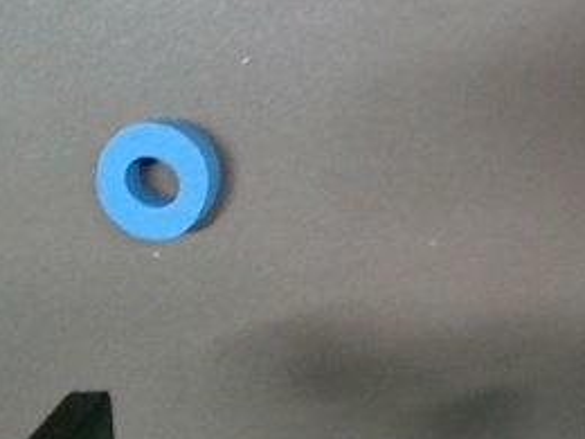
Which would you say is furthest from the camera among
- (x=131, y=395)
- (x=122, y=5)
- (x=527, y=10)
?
(x=131, y=395)

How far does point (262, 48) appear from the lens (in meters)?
0.182

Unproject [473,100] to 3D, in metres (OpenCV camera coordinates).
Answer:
(0.037, -0.024, 0.172)

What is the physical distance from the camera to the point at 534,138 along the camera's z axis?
171mm

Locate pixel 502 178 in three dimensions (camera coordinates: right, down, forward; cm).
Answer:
(4.3, -0.8, 17.5)

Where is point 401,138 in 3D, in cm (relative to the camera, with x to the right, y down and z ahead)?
(2.3, -1.7, 17.9)

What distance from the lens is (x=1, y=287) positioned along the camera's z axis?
8.40 inches

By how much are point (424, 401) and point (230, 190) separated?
0.062 metres

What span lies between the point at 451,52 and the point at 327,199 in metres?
0.041

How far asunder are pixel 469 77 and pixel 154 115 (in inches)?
2.69

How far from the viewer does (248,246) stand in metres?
0.194

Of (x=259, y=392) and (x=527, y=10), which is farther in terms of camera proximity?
(x=259, y=392)

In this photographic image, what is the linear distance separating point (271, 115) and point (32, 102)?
0.178 ft

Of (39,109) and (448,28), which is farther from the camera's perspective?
(39,109)

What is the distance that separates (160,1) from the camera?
185 mm

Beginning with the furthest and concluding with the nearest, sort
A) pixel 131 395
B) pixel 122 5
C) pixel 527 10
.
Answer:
pixel 131 395 → pixel 122 5 → pixel 527 10

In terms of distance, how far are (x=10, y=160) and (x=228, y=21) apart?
0.060 meters

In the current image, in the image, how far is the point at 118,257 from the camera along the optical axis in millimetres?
203

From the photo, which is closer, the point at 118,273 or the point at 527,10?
the point at 527,10

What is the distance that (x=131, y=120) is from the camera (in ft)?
0.636

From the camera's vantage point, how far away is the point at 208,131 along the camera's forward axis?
190 millimetres

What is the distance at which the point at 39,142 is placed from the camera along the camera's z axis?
0.201m

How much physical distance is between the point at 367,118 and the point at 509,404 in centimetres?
6.8
